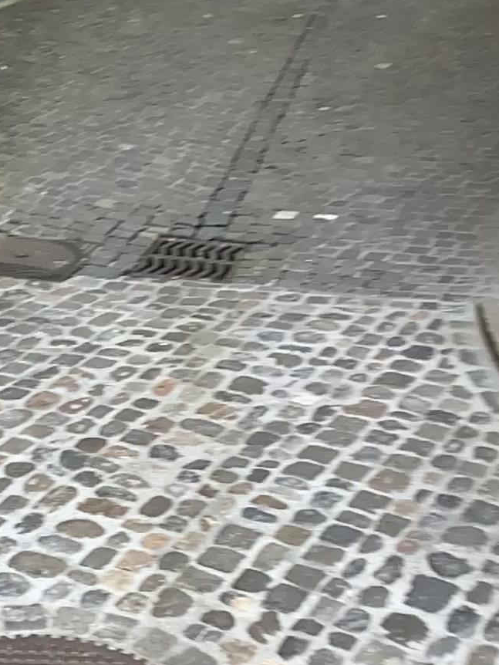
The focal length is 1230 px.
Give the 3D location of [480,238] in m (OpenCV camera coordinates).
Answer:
(0.92, -0.37, 5.11)

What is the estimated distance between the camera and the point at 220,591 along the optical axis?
8.86ft

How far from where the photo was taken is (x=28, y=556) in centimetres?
280

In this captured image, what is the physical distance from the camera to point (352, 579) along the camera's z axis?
2772 millimetres

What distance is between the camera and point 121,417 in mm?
3520

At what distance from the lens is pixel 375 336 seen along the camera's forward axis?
4.18 metres

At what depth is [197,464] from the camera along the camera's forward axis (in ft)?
10.7

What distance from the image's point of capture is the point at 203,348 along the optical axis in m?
4.04

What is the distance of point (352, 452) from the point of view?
11.0 feet

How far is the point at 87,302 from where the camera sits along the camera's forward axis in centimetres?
448
